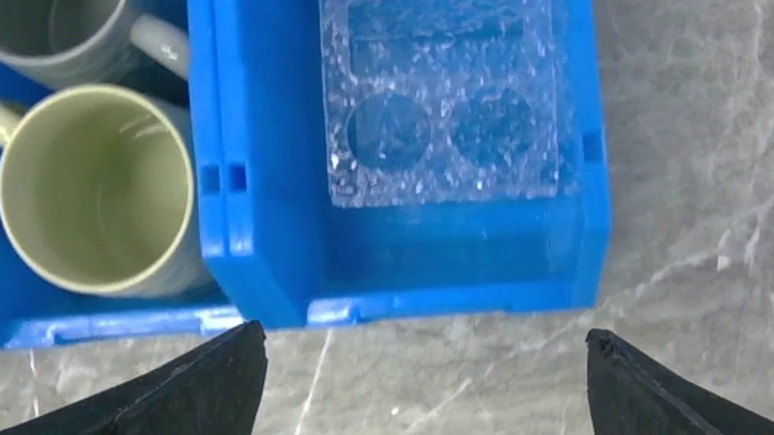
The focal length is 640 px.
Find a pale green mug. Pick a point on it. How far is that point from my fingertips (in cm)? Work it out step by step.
Where the fingertips would meet: pixel (420, 339), depth ~ 14.9 cm
Pale green mug: pixel (95, 197), depth ~ 33.5 cm
Forward = object depth - fingertip depth = 33.5 - 14.9 = 18.6 cm
Right of the fingertips ~ -18.0 cm
Down from the fingertips ~ -5.2 cm
Total distance = sqrt(forward**2 + right**2 + down**2) = sqrt(18.6**2 + (-18.0)**2 + (-5.2)**2) = 26.4 cm
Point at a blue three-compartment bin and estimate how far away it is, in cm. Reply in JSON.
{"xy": [316, 263], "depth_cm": 32.8}
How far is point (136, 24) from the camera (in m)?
0.285
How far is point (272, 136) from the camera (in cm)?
27.5
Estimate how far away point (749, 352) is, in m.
0.352
